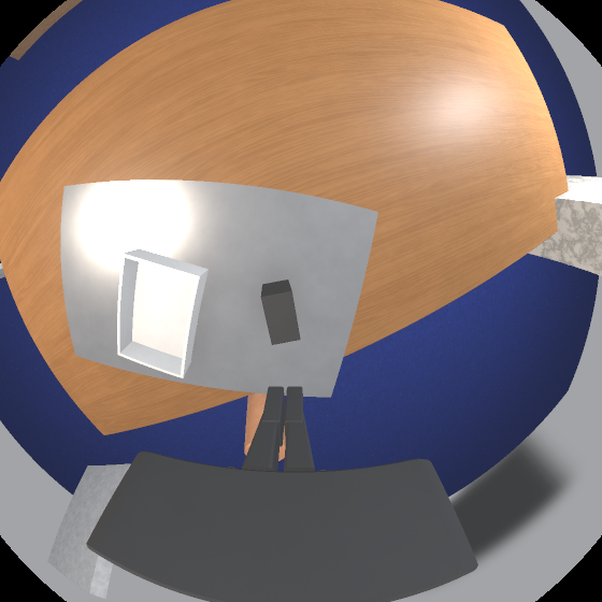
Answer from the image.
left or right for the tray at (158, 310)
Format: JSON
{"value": "left"}
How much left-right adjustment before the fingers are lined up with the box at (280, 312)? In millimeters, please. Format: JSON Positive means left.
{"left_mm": 15}
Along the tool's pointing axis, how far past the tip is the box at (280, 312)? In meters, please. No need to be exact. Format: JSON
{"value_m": 0.15}
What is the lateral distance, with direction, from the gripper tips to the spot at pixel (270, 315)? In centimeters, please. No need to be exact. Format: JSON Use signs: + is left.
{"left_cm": 3}
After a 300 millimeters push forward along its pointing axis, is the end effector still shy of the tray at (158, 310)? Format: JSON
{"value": false}
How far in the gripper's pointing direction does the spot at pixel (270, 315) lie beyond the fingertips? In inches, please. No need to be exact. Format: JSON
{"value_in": 6}
